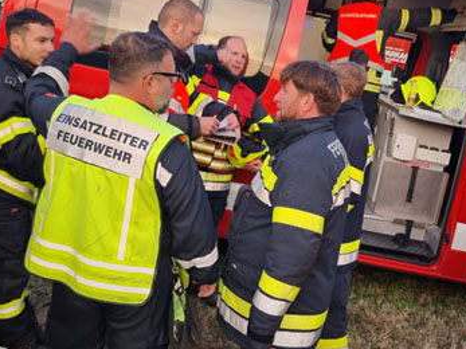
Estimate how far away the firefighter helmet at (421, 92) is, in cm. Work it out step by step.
Opposite edges: (401, 90), (437, 90)
Real size ≈ 33.6 cm
Size in the image = 437 - 401 = 36 px
Focal length ≈ 560 px
Depth = focal length · real size / size in the image = 560 · 33.6 / 36 = 522.7 cm
